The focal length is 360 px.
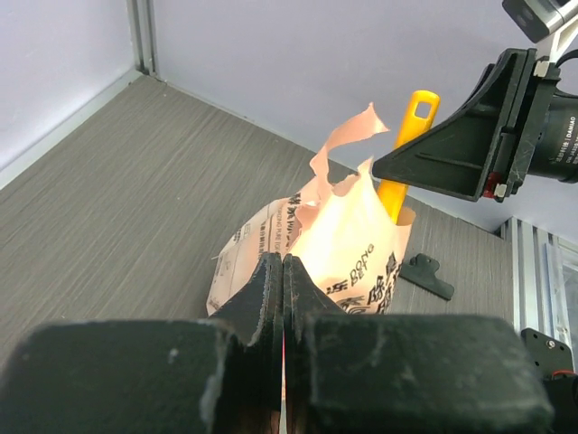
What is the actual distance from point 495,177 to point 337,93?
0.370 meters

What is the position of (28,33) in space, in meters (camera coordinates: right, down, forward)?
(-0.322, -0.228, 0.432)

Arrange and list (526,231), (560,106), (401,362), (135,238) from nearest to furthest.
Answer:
(401,362)
(560,106)
(135,238)
(526,231)

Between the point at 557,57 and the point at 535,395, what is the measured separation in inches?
10.94

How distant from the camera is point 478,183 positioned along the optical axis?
0.249 metres

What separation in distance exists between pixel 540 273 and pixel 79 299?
0.671 m

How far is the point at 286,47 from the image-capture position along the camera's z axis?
546 mm

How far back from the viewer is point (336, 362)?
3.2 cm

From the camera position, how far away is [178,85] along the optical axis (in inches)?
26.37

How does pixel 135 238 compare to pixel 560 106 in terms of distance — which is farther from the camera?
pixel 135 238

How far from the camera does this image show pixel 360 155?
2.033 ft

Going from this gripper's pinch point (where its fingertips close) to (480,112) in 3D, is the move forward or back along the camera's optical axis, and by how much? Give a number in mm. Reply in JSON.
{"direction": "forward", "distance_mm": 94}

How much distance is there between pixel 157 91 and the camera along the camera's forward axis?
60.4cm

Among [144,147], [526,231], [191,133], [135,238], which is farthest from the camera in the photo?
[526,231]

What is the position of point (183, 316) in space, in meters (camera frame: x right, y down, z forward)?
(-0.123, 0.113, 0.412)

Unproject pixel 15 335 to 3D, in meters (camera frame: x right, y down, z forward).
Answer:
(-0.282, 0.120, 0.361)

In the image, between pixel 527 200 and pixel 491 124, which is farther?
pixel 527 200

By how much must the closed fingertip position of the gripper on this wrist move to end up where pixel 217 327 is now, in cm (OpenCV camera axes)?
(-0.4, -0.8, -11.5)

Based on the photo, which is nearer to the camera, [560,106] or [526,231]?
[560,106]

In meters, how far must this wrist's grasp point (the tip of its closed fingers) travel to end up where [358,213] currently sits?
0.116

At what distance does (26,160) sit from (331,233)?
1.532 feet

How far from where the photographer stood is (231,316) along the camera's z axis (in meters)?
0.083

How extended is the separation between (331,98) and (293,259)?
499 millimetres

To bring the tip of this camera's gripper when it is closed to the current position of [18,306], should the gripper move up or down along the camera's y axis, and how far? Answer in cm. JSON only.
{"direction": "down", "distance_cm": 7.5}

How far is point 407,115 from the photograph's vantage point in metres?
0.281

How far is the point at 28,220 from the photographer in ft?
1.411

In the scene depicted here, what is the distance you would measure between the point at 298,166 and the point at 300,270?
474 mm
